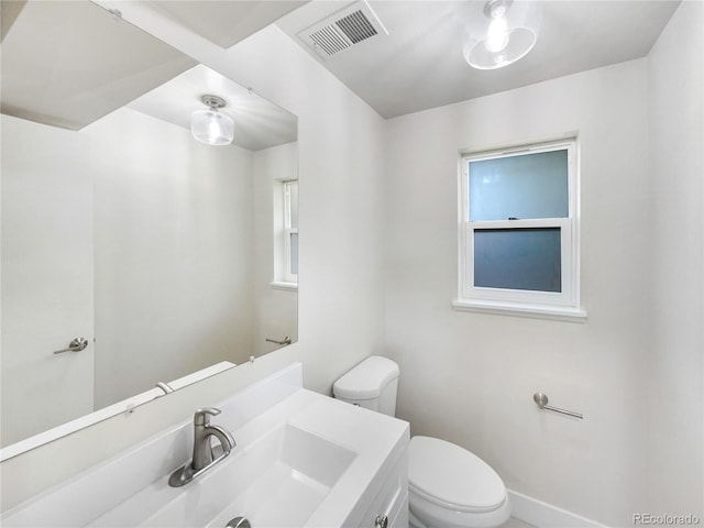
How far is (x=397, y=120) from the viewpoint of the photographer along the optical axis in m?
1.89

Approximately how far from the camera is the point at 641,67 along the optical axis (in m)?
1.29

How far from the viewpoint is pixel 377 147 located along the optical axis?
1.85 metres

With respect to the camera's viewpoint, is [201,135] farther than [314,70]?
No

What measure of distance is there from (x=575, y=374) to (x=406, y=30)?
1.85m

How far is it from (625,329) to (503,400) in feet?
2.34

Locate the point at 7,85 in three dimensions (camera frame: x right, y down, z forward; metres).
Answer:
(-0.69, -0.36, 0.55)

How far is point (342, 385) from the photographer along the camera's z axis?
1409mm

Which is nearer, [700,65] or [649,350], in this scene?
[700,65]

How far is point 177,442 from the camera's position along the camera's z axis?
770 mm

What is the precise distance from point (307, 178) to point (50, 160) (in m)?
0.82

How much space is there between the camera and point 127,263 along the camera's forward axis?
0.75 m

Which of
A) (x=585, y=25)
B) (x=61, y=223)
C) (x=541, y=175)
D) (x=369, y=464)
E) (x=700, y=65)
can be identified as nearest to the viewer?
(x=61, y=223)

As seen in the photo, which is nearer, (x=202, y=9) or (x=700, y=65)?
(x=202, y=9)

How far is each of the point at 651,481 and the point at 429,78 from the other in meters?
2.24

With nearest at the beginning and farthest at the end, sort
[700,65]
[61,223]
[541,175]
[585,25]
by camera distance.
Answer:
1. [61,223]
2. [700,65]
3. [585,25]
4. [541,175]

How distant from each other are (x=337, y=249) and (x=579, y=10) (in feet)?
4.47

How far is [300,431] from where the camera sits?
933mm

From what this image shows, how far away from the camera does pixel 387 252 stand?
1.96 meters

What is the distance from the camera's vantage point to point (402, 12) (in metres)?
1.05

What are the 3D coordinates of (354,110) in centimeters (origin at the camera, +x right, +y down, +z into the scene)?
(2, -90, 161)

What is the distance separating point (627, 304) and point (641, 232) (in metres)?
0.35

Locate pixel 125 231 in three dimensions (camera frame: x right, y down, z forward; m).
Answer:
(-0.61, -0.09, 0.75)
